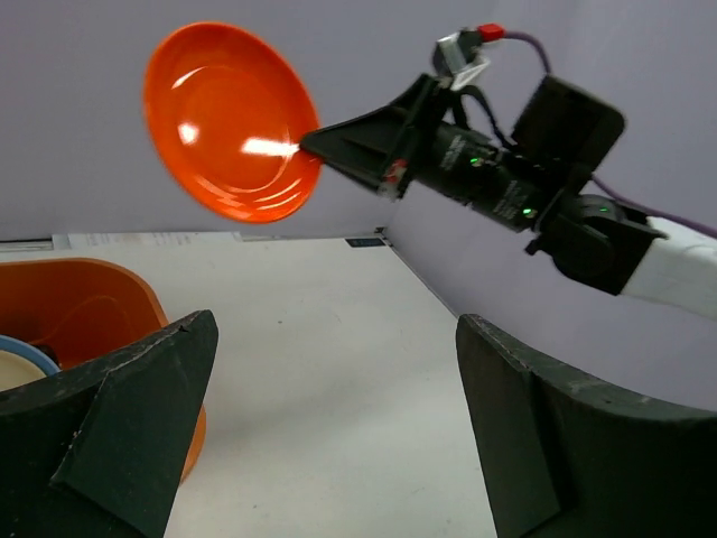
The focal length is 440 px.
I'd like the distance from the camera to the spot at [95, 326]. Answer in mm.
494
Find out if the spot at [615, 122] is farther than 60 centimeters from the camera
no
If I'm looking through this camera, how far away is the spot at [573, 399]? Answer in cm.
7.4
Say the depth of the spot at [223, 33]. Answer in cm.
32.5
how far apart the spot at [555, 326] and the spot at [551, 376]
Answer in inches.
32.0
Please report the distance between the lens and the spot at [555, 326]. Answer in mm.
821
